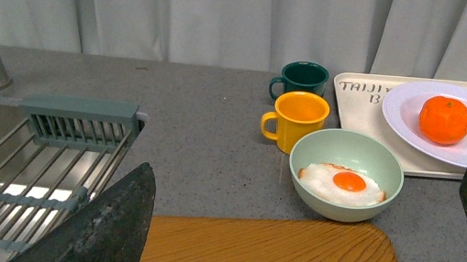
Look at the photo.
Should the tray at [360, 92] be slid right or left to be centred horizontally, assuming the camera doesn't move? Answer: left
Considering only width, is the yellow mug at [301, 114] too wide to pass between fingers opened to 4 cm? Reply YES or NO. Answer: YES
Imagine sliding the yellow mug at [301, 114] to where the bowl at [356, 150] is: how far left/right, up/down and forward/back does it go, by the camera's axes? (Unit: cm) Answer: right: 7 cm / down: 5 cm / back: 5 cm
